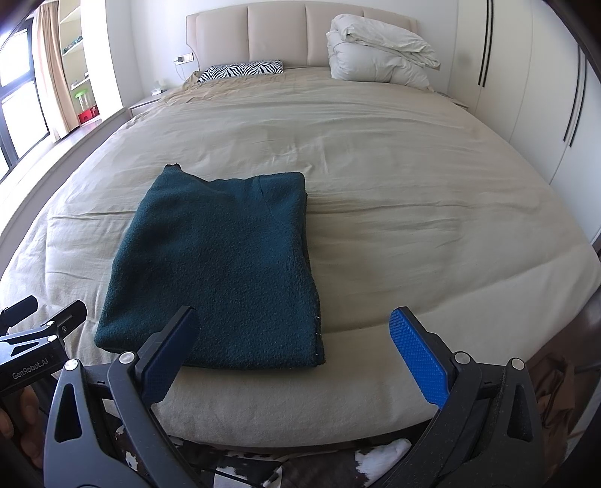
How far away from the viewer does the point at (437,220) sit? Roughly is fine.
31 centimetres.
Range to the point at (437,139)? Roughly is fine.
53 centimetres.
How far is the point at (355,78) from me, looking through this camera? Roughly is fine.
105 centimetres.
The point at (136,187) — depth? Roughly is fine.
39 centimetres.
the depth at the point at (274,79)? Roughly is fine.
112 centimetres.
